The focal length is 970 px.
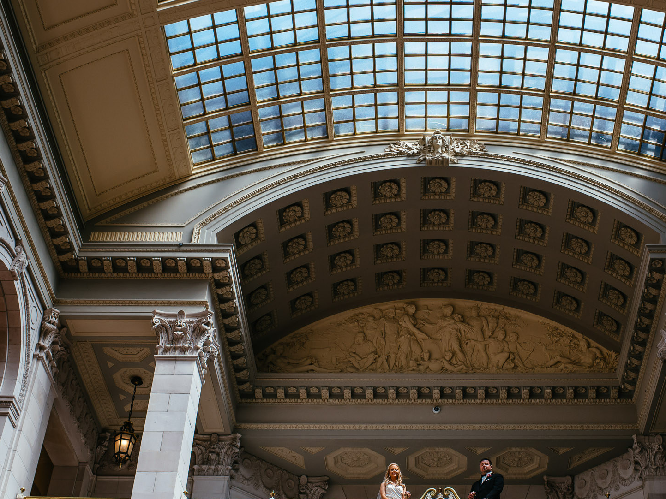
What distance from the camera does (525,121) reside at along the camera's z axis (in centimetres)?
2174

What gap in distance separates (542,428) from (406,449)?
10.4ft

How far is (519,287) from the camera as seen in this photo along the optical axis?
76.8 feet

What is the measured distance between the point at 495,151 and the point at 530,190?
3.83 ft

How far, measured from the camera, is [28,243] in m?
18.0

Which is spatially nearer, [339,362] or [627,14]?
[627,14]

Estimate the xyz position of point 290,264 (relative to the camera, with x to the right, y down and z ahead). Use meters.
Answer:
(-0.95, 0.35, 22.19)

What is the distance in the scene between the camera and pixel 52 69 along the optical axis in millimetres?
17543

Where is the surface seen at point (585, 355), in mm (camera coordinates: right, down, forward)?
(6005, 2519, 22672)

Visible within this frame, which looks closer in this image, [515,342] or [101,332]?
[101,332]

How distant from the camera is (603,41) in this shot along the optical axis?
20088mm

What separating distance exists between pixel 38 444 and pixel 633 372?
12332mm

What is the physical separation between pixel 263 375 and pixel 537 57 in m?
9.38

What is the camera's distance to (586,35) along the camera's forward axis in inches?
790

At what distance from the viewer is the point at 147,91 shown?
19.3 m

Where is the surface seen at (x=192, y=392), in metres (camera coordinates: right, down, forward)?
(-2.55, 2.61, 17.84)

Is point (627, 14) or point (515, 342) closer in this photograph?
point (627, 14)

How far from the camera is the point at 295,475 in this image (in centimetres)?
2294

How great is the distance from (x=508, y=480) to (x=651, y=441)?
143 inches

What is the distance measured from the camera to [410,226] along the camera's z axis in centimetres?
2260

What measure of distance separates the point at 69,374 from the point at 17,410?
11.4 feet
